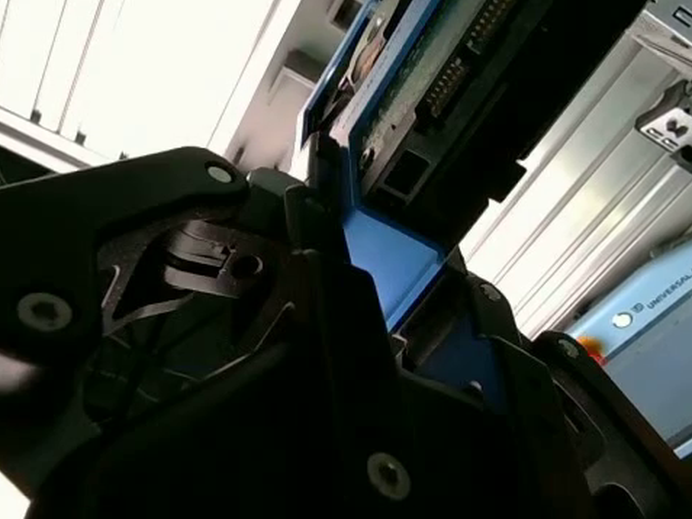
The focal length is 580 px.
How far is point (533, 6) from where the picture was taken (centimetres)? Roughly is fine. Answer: 11 centimetres
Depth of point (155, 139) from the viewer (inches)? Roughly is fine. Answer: 19 inches
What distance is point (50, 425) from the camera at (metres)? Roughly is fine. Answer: 0.07 metres
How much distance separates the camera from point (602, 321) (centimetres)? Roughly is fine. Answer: 54 centimetres
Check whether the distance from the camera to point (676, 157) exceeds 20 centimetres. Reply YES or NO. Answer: YES
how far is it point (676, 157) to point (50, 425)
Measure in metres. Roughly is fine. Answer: 0.39 metres
